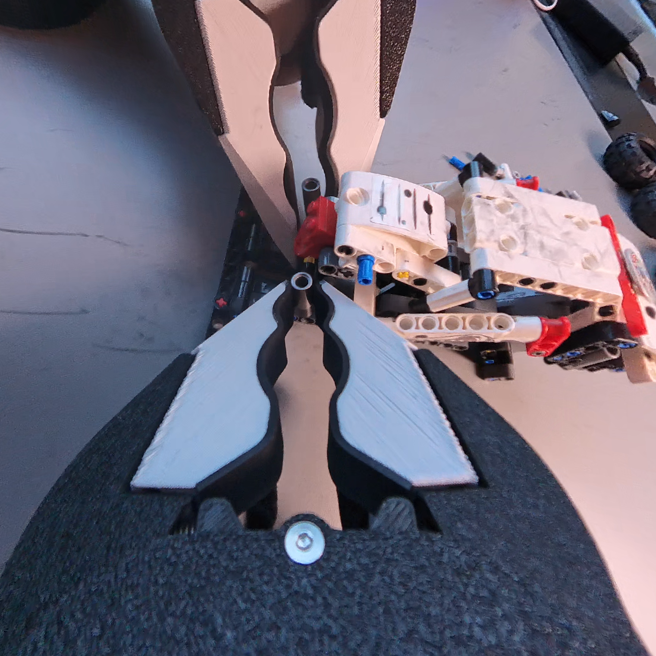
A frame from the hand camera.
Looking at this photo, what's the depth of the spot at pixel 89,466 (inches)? 2.5 in or so.
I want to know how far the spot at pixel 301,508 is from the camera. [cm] The camera is 14.7 cm from the spot at pixel 301,508.
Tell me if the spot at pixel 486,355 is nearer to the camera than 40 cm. yes
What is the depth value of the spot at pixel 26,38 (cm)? It's roughly 16.9 cm from the lens.
